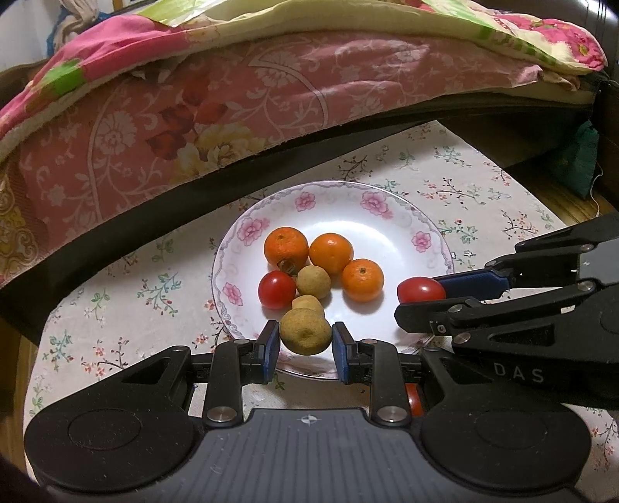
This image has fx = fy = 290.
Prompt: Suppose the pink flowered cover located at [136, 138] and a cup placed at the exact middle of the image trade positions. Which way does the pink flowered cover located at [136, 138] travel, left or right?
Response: right

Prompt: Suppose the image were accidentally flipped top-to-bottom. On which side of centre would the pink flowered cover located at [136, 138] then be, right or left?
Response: left

